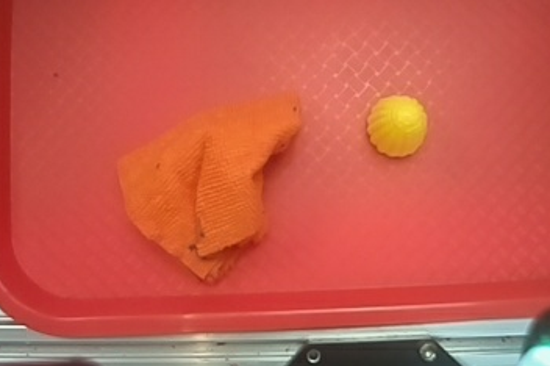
Suppose the image is mirrored across its vertical midline. Is the yellow ribbed toy at (399, 121) then right or left of centre? Answer: left
Suppose the orange cloth at (192, 183) gets bumped leftward in the photo. Does that move it toward the centre? Answer: no
